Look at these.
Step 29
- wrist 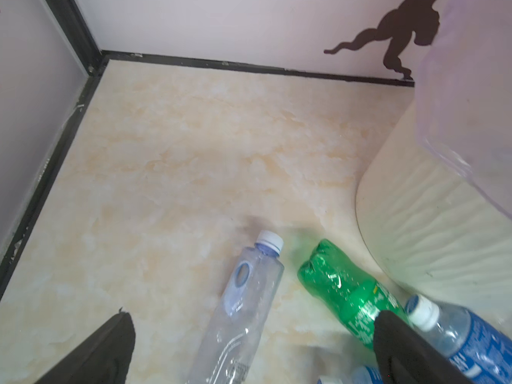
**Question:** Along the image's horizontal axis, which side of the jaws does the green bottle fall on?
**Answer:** Right.

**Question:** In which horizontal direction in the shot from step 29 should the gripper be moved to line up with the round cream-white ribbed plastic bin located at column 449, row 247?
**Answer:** Right.

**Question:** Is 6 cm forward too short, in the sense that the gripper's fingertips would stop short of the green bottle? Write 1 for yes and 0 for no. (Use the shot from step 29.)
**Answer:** 1

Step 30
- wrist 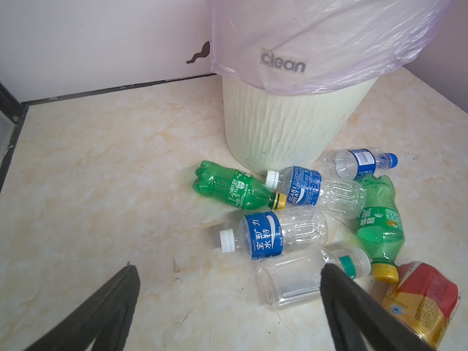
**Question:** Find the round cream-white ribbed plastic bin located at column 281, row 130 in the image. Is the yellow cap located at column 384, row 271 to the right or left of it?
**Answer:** Right.

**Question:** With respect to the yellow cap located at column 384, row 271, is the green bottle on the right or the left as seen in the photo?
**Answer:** Left.

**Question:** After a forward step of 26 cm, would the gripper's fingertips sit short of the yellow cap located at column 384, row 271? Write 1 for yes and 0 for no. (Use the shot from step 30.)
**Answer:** 0

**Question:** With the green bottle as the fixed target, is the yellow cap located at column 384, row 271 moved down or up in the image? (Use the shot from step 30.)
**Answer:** Up.

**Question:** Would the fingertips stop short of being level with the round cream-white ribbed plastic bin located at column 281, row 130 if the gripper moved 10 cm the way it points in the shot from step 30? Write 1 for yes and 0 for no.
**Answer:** 1

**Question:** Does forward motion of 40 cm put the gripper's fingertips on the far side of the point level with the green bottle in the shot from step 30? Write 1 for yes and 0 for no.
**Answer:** 1

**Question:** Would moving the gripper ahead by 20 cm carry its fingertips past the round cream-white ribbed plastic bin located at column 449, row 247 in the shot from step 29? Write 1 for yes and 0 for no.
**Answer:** 1

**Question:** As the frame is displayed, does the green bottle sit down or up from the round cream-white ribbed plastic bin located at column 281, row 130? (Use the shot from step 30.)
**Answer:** Down.

